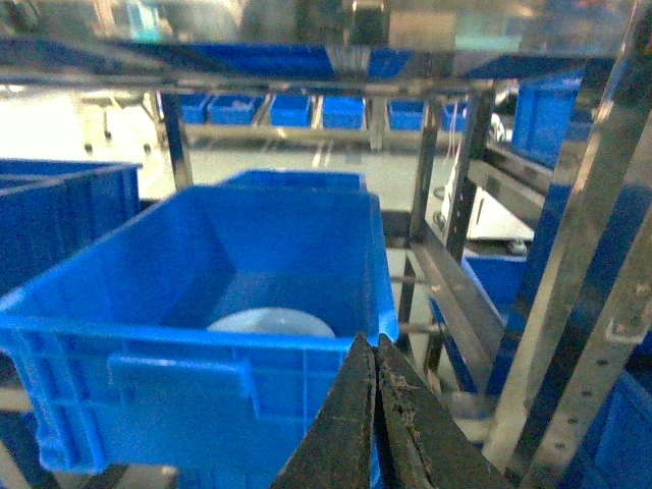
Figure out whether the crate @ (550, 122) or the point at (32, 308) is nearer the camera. The point at (32, 308) is the nearer one.
